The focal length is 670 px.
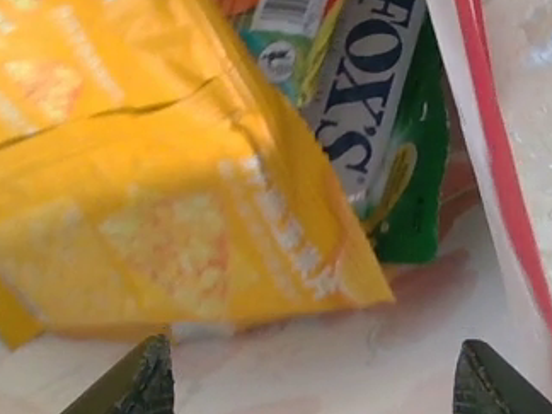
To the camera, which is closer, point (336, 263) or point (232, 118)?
point (232, 118)

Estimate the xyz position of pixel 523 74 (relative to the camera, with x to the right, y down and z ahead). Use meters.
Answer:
(0.116, -0.062, 0.304)

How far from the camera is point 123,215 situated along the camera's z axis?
19.2 centimetres

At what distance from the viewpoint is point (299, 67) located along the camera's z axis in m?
0.173

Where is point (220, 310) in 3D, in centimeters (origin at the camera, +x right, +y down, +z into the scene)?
(-1.6, 3.0, 20.3)

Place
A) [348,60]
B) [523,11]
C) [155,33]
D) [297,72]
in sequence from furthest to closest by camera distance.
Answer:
[523,11]
[348,60]
[297,72]
[155,33]

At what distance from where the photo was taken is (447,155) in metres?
0.206

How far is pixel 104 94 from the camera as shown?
0.541ft

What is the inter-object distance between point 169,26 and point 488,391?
102 millimetres

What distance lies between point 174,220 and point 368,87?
80 millimetres

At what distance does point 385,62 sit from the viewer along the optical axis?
0.223 m

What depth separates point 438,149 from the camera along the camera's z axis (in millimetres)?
208

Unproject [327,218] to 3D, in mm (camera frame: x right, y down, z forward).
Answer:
(14, 3, 180)

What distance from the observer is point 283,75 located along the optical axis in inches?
6.73

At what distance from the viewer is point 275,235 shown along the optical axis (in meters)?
0.179

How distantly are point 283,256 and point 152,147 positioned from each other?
0.148ft

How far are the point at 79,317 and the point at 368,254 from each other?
0.104 metres

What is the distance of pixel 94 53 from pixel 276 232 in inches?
2.52

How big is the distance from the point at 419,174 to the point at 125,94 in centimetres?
9.5

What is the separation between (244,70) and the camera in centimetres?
15.6

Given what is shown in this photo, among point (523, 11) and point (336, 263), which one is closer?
point (336, 263)

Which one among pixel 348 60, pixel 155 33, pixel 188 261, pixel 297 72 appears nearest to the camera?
pixel 155 33

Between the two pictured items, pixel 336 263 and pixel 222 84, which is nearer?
pixel 222 84
